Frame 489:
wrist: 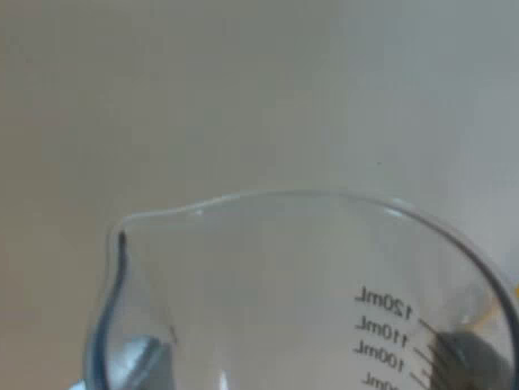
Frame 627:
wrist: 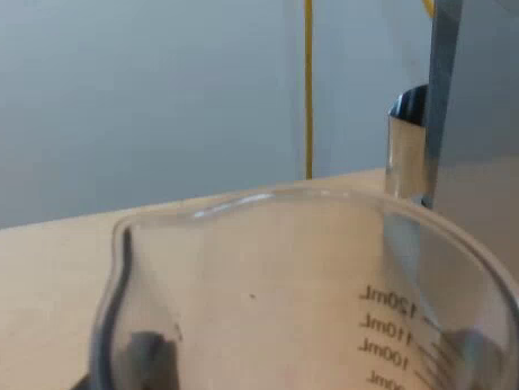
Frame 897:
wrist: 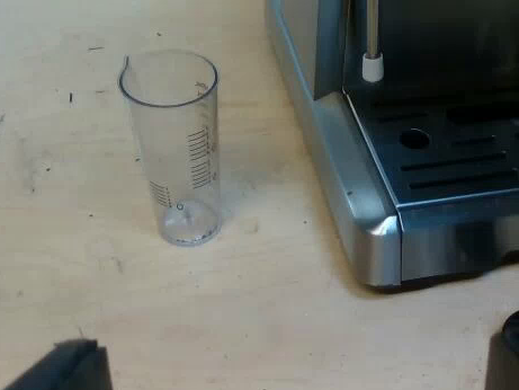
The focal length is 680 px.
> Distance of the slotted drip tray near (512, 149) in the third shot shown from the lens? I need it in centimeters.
40.9 cm, roughly.
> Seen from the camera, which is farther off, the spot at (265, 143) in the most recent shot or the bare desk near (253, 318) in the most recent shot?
The spot at (265, 143) in the most recent shot is further.
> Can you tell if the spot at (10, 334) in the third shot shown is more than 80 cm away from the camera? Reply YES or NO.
NO
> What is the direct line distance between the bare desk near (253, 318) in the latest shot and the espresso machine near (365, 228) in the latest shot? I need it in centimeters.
Estimated: 8.4 cm.
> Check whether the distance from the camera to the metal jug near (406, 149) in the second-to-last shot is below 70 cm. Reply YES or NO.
YES
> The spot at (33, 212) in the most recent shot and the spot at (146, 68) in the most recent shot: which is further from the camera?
It's the spot at (33, 212) in the most recent shot.
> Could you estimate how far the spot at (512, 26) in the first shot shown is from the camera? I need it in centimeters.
Close to 71.5 cm.
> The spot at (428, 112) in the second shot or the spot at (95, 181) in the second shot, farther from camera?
It would be the spot at (95, 181) in the second shot.
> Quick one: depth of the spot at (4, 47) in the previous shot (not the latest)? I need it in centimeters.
Close to 85.1 cm.
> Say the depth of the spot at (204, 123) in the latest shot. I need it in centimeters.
Estimated at 38.2 cm.
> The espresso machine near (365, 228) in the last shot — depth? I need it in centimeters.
Approximately 37.2 cm.
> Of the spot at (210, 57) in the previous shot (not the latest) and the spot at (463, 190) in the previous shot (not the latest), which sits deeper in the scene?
It's the spot at (210, 57) in the previous shot (not the latest).
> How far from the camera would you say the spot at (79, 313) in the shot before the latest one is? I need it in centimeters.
About 45.7 cm.
